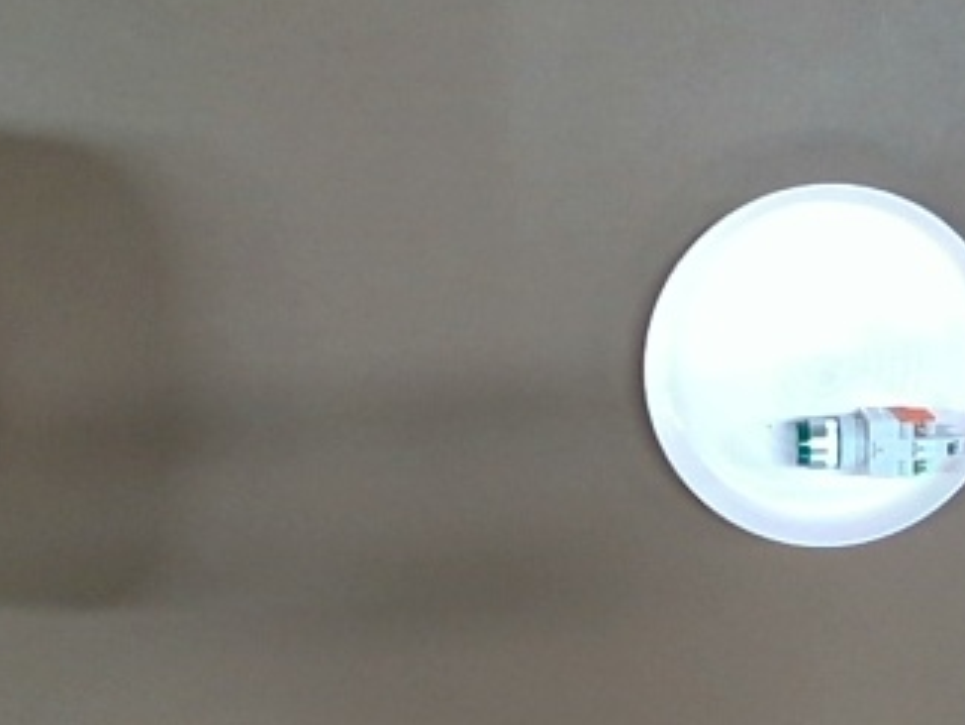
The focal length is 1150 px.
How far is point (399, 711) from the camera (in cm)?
63.8
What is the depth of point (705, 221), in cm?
58.7
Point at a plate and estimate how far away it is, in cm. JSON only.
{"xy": [829, 298], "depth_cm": 58.6}
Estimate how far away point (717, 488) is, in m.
0.60
